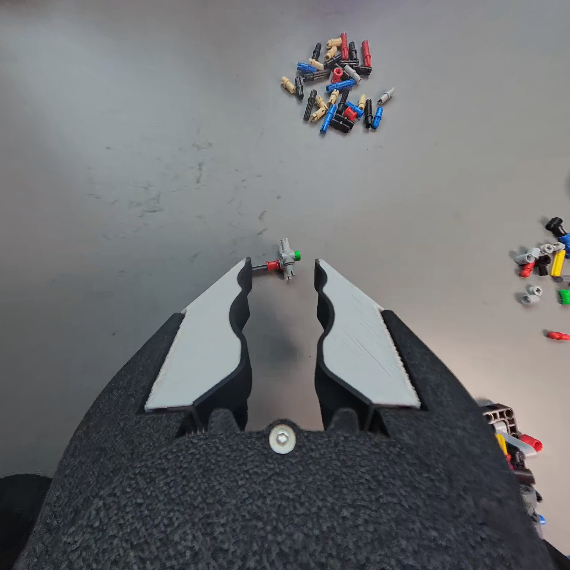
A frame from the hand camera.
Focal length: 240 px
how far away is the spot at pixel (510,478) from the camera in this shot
approximately 0.049 m
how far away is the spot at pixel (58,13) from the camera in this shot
approximately 0.174 m
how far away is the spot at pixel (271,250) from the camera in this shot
approximately 0.170 m
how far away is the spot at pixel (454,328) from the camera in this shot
approximately 0.177 m
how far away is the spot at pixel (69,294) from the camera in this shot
approximately 0.150 m
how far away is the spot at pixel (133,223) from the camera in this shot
approximately 0.161 m
